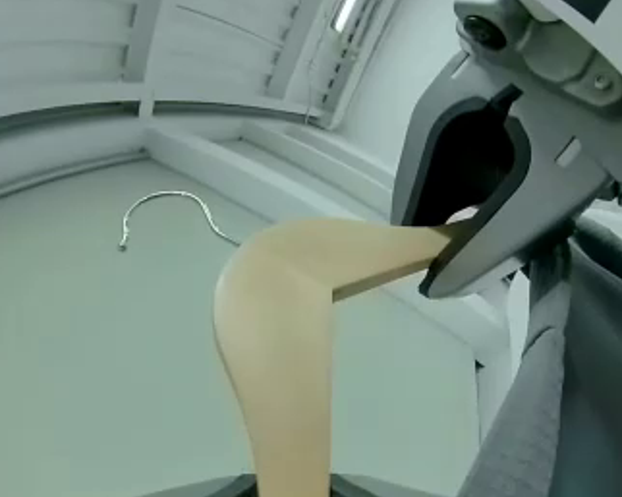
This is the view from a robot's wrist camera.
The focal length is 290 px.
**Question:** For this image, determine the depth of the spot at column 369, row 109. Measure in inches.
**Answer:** 165.9 inches.

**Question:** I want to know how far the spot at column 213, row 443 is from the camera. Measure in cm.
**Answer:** 50.2 centimeters.

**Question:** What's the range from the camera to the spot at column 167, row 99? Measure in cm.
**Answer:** 175.8 centimeters.

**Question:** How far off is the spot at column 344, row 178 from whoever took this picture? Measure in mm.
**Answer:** 2358 millimeters.

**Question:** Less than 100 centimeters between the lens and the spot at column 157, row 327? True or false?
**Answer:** True.

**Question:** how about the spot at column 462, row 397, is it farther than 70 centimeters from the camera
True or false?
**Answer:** True.

